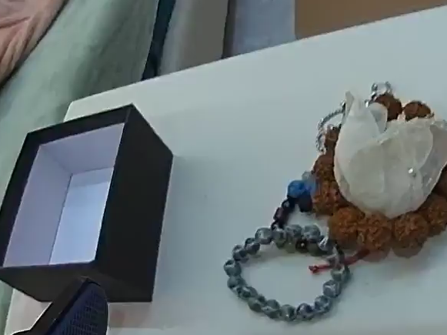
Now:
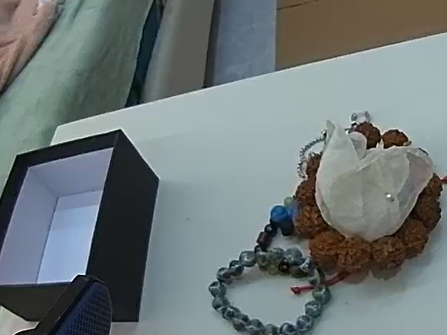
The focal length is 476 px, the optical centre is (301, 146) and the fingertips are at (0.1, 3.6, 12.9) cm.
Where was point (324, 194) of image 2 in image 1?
[343, 169]
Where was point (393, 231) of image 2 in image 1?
[415, 208]
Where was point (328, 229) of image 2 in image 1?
[347, 206]
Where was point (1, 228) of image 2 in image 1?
[12, 208]
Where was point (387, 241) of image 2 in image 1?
[409, 218]
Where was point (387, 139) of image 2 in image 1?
[409, 111]
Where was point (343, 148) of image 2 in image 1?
[363, 120]
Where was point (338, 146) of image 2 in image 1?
[357, 119]
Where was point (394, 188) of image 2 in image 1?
[417, 163]
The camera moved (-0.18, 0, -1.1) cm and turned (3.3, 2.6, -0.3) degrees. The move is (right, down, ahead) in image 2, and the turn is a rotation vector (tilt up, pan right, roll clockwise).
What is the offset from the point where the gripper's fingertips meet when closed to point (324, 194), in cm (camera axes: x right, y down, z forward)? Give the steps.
In image 1: (343, 169)
Lens distortion: small
Without the rotation = (343, 169) rotated by (-3.3, -2.6, 0.3) degrees = (321, 197)
Shift in x = 321 - 324 = -3 px, too small to triangulate
Depth: about 24.6 cm
Right of the camera = (x - centre x) * depth / focal length = (324 - 301) * 24.6 / 476 = 1.2 cm
Down from the camera = (y - centre y) * depth / focal length = (194 - 146) * 24.6 / 476 = 2.5 cm
Offset = (right, down, depth) - fingertips = (1.2, 2.5, 24.6) - (0.1, 3.6, 12.9) = (1.1, -1.1, 11.7) cm
If I closed now, would that point be between the fingertips? no
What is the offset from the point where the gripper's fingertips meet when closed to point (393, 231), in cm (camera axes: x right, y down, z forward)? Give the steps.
In image 1: (415, 208)
Lens distortion: small
Without the rotation = (415, 208) rotated by (-3.3, -2.6, 0.3) degrees = (393, 236)
Shift in y = 236 - 231 = 5 px, too small to triangulate
Depth: about 23.9 cm
Right of the camera: about 4.8 cm
Down from the camera: about 4.4 cm
Offset = (right, down, depth) - fingertips = (4.8, 4.4, 23.9) - (0.1, 3.6, 12.9) = (4.7, 0.8, 11.0) cm
If I closed now, would that point be between the fingertips? no
